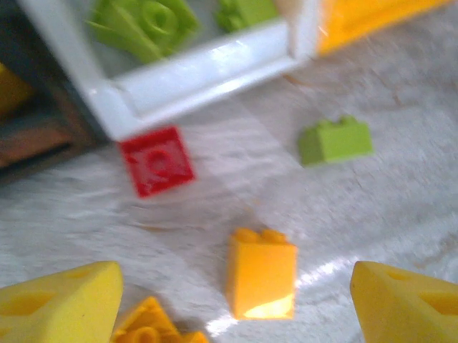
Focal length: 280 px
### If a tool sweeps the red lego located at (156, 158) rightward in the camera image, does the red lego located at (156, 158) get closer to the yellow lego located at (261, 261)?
Yes

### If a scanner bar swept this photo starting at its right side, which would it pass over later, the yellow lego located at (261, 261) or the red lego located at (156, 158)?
The red lego

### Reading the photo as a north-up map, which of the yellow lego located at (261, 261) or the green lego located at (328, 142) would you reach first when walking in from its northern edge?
The green lego

